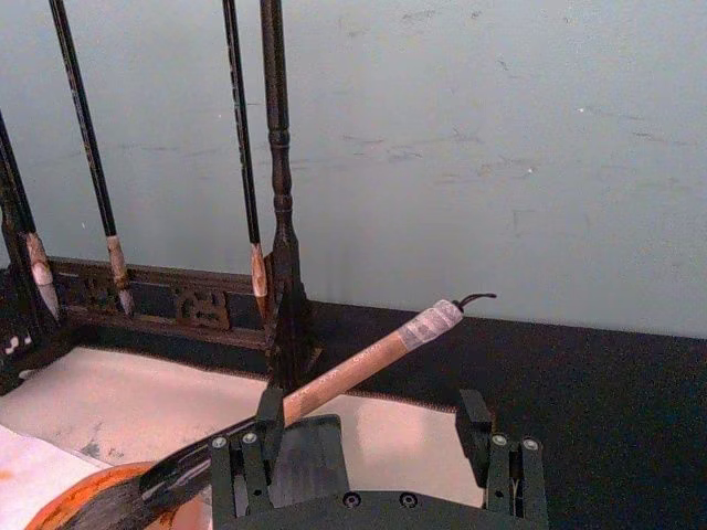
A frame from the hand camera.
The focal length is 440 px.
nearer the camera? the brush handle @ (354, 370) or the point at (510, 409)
brush handle @ (354, 370)
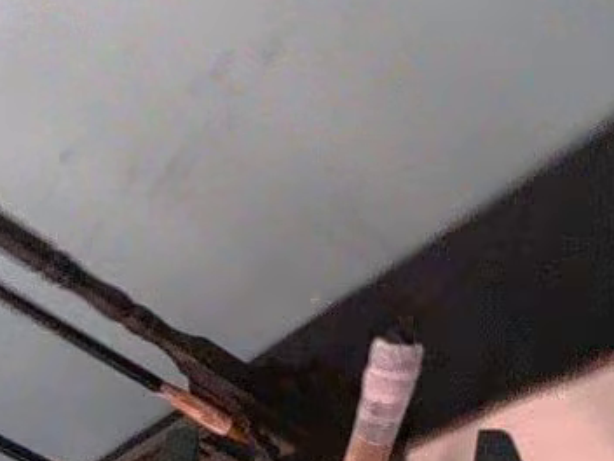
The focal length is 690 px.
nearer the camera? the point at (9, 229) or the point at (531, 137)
point at (9, 229)
